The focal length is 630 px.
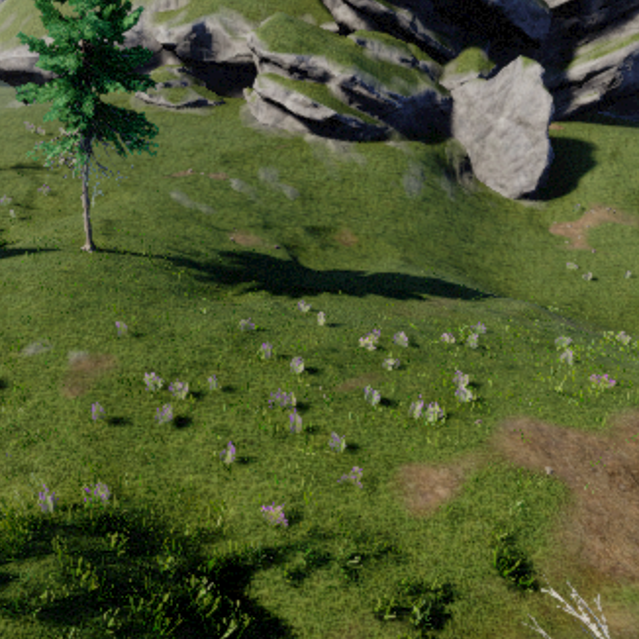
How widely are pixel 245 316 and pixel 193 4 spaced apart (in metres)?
36.9

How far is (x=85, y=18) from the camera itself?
22.5 m

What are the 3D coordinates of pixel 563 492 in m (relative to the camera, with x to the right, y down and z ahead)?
(6.21, 4.58, 16.75)

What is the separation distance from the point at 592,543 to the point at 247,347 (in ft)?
41.0

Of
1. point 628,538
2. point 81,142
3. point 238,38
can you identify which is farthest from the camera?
point 238,38

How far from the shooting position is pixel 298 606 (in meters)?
13.3

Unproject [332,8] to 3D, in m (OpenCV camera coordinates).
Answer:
(0.53, -23.64, 52.20)

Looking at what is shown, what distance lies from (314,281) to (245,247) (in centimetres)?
452

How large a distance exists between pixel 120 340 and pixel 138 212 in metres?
14.0

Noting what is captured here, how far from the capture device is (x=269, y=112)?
4815 cm

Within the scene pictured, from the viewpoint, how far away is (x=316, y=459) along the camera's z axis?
684 inches

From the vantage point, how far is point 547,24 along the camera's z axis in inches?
2105

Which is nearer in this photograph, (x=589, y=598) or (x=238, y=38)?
(x=589, y=598)

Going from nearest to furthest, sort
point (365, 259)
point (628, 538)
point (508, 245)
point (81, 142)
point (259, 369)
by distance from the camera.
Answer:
point (628, 538)
point (259, 369)
point (81, 142)
point (365, 259)
point (508, 245)

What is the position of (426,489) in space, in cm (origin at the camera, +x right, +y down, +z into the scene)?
(273, 453, 1659)

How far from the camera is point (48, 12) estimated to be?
954 inches

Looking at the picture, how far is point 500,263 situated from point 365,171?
11.0 m

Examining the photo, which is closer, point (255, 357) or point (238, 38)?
point (255, 357)

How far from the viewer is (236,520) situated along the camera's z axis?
1529cm

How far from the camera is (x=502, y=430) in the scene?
62.5 feet

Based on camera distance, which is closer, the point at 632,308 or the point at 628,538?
the point at 628,538

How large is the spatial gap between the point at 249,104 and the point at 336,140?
296 inches

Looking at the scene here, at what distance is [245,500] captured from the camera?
15.8 meters
